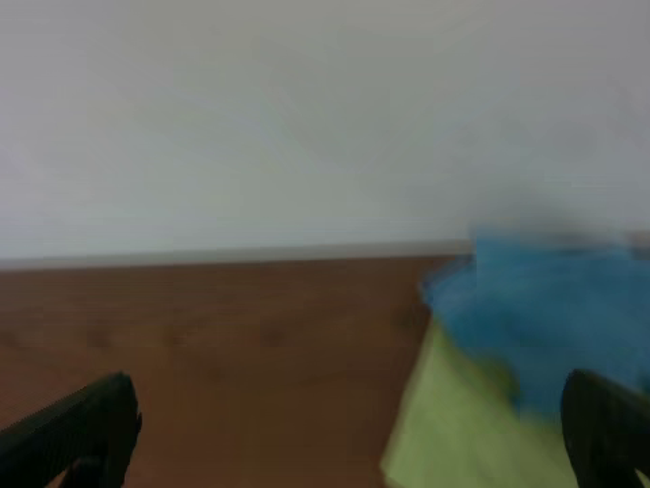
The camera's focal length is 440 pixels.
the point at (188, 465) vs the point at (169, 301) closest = the point at (188, 465)
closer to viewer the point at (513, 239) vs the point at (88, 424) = the point at (88, 424)
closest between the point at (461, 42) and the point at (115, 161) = the point at (461, 42)
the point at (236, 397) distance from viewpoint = 0.40 m
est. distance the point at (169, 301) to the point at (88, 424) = 0.44 m
